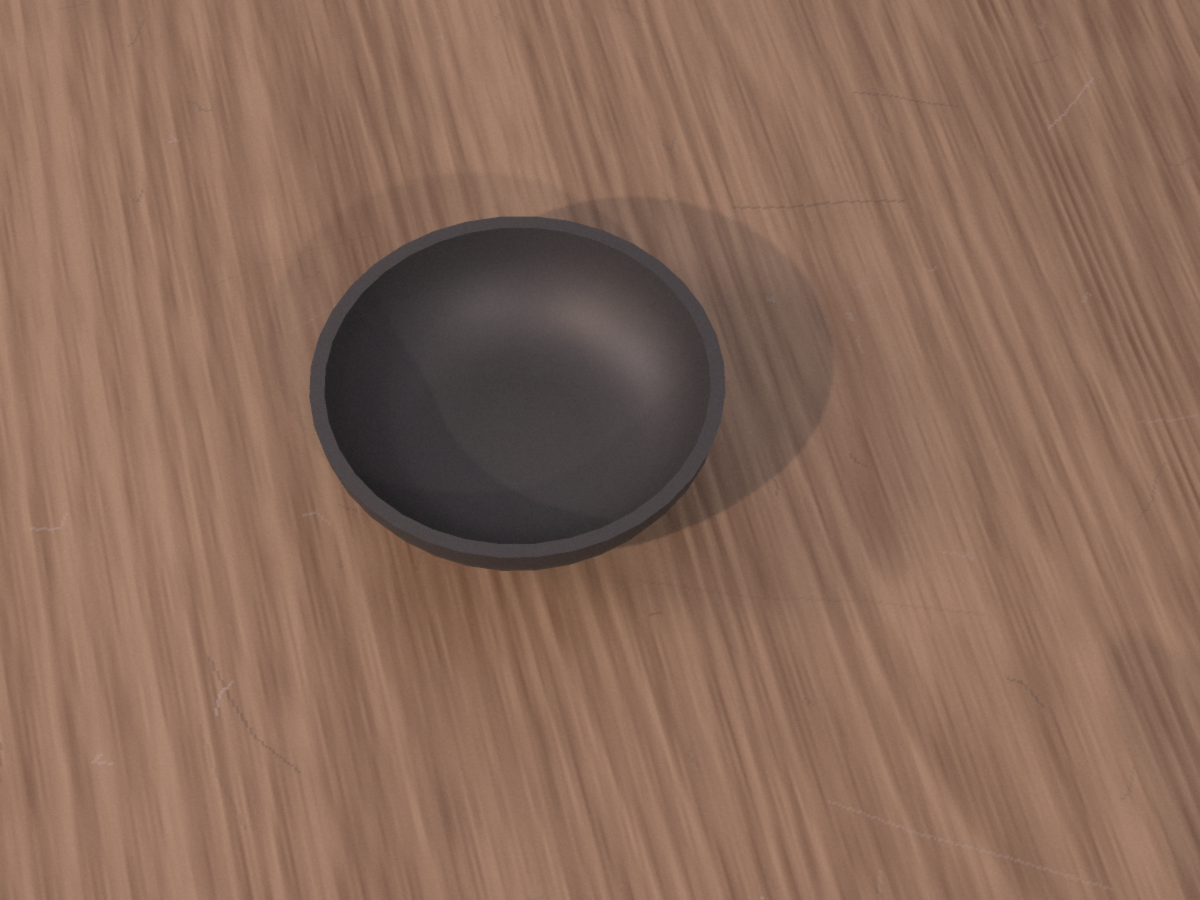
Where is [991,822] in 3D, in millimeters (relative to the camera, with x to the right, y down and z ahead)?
(74, 71, 540)

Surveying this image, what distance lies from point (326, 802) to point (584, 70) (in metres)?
0.190

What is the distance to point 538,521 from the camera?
1.877ft

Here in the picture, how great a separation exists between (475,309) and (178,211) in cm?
7.4

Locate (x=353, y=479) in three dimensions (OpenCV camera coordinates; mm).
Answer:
(-48, 6, 552)

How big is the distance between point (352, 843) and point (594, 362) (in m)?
0.117

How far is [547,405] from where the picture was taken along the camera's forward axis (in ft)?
1.929

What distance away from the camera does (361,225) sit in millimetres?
619

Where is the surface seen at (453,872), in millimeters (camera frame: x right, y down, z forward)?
(-27, 79, 534)

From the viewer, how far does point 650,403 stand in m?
0.585

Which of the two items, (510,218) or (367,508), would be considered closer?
(367,508)

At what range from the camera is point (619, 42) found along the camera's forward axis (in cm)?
64.8

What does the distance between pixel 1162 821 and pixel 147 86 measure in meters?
0.277

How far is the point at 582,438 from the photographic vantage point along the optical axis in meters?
0.583

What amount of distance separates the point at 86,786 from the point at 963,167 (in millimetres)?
235

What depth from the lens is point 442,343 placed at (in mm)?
593

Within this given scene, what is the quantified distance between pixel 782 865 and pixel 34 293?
204 millimetres

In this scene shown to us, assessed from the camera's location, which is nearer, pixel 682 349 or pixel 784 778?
pixel 784 778

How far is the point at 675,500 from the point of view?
21.81 inches

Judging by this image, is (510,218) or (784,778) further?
(510,218)

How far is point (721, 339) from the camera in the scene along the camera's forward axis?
0.602 meters
